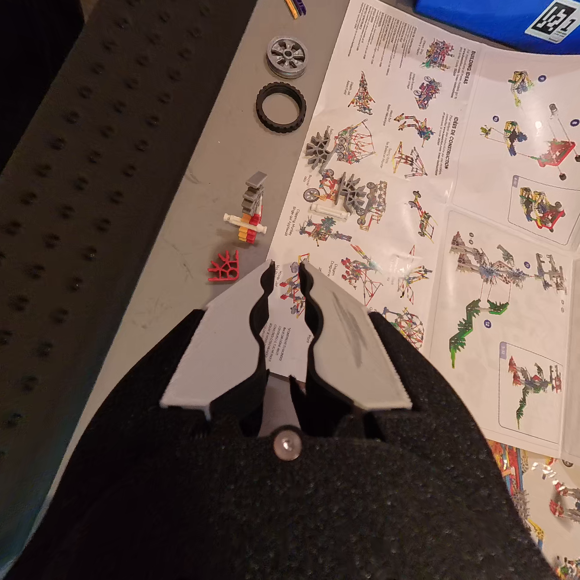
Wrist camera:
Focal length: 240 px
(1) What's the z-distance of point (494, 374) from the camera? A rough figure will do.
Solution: Depth: 19 centimetres.
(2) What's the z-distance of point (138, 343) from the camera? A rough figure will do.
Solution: Depth: 18 centimetres.
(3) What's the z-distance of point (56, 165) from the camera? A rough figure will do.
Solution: Depth: 17 centimetres.
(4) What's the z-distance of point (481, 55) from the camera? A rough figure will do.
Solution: Depth: 25 centimetres.
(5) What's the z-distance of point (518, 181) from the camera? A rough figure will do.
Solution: Depth: 24 centimetres.
